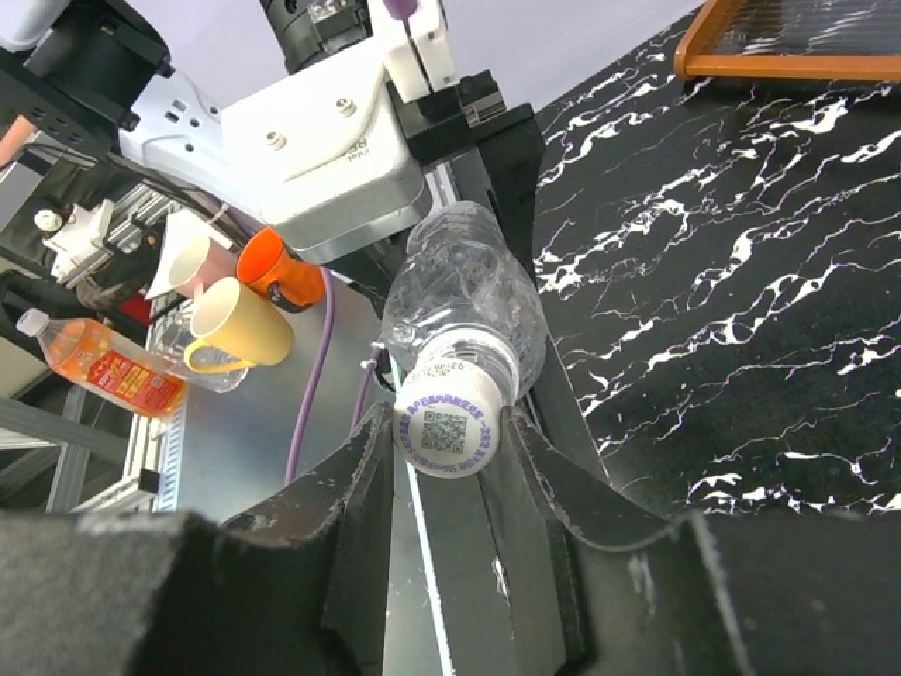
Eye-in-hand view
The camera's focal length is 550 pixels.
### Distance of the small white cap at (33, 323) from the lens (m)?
The camera is 0.661m from the small white cap at (33, 323).

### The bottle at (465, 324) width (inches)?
Approximately 2.3in.

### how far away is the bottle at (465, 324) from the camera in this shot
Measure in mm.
Around 178mm.

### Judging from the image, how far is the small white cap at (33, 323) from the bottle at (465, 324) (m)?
~0.707m

